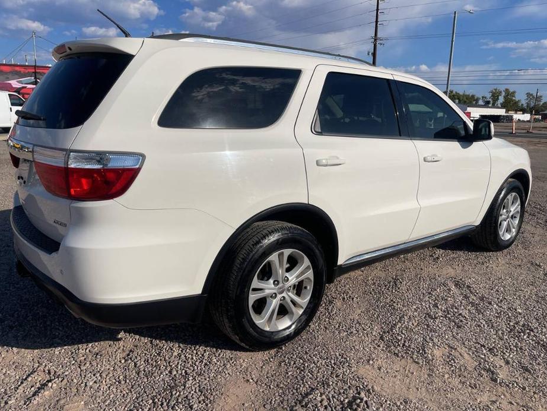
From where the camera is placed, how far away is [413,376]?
2484 mm

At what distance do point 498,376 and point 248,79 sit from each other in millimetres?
2257

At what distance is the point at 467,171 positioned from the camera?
390 cm

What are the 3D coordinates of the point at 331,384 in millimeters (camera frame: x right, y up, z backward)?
(323, -990, -2400)

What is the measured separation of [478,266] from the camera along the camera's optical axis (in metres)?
4.19

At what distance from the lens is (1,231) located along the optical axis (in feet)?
15.6

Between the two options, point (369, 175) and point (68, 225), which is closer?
point (68, 225)

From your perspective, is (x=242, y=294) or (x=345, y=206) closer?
(x=242, y=294)

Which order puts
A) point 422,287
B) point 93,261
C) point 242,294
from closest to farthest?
point 93,261 < point 242,294 < point 422,287

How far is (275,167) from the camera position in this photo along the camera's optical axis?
98.9 inches

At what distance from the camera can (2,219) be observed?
17.0ft

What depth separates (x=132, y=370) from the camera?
2.51m

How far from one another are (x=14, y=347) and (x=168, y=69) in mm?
1954

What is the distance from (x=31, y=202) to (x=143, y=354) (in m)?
1.13

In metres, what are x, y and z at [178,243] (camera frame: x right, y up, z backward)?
(-0.49, -0.19, -2.22)

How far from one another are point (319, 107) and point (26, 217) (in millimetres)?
2009

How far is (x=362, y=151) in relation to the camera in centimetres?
302

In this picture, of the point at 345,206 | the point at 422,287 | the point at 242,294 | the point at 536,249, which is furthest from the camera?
the point at 536,249

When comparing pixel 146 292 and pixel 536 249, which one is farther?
pixel 536 249

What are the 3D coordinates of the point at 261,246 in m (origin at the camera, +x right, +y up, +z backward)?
(-0.07, -0.23, -2.48)

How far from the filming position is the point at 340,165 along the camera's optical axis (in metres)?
2.86

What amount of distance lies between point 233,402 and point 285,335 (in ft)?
1.98

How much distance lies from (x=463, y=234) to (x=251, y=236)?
2.55 m
